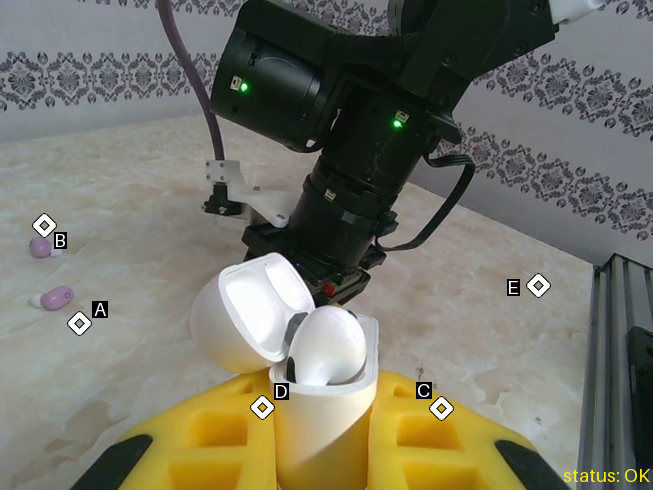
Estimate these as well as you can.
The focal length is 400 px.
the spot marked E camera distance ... 50.2 cm
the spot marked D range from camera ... 7.1 cm
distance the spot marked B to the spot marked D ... 42.1 cm
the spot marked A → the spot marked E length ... 50.0 cm
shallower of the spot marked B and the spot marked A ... The spot marked A
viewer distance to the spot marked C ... 7.2 cm
